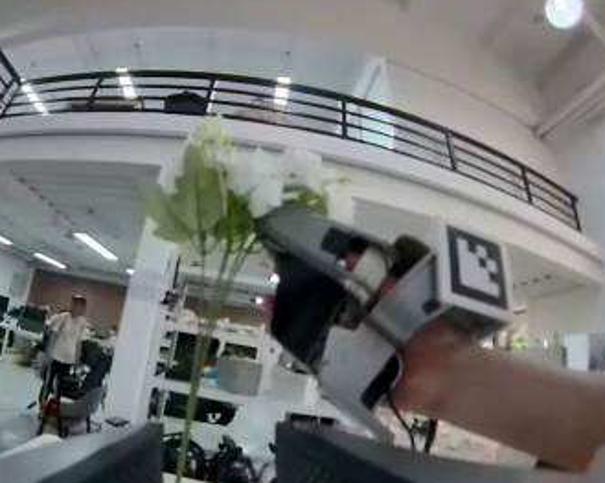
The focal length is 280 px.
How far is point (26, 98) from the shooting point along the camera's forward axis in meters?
2.348

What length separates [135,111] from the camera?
8.355ft

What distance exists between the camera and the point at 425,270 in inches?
6.59

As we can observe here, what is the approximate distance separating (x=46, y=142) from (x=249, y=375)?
9.053 feet

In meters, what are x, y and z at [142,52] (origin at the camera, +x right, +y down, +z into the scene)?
(-2.932, -4.046, 4.635)

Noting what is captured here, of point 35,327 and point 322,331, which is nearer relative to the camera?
point 322,331

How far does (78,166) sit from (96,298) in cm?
379.7

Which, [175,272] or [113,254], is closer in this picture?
[175,272]

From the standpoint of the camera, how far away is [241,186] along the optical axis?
0.201 m

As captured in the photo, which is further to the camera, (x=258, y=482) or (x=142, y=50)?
(x=142, y=50)

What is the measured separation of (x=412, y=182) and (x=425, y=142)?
3.220 ft

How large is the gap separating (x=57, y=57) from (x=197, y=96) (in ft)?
15.446

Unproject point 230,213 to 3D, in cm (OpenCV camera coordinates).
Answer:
(-5.7, -2.3, 22.1)

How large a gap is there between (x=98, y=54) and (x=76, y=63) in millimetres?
622

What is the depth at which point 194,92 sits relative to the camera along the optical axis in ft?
9.441

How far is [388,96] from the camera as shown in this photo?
11.538 ft

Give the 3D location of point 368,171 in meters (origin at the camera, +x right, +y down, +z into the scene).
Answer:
(0.566, -0.592, 2.443)

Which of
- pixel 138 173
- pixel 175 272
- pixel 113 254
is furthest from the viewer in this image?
pixel 113 254

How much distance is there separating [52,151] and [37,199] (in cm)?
170.1

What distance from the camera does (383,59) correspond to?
3795 millimetres

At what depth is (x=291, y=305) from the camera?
21.9 cm

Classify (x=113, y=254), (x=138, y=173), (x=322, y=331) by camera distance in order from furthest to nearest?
(x=113, y=254), (x=138, y=173), (x=322, y=331)

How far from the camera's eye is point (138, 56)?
15.357ft
